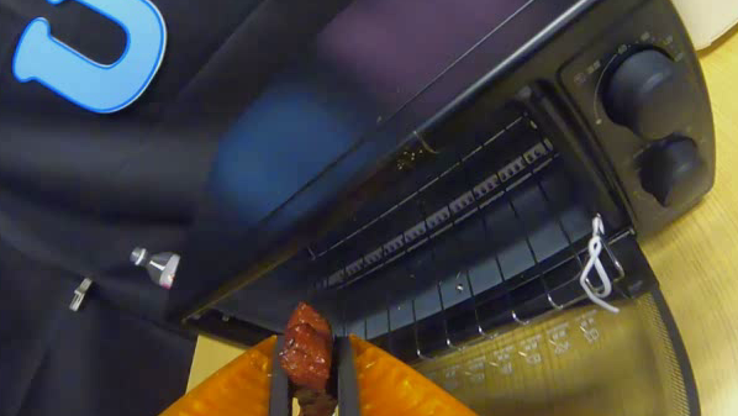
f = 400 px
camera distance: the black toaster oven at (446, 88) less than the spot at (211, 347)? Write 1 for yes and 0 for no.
1

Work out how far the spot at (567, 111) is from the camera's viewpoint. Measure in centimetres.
12.8 centimetres.

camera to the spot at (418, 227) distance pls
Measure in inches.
12.9 inches.

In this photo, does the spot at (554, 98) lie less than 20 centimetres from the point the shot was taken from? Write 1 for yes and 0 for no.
1

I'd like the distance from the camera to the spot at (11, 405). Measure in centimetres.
59.4 centimetres.

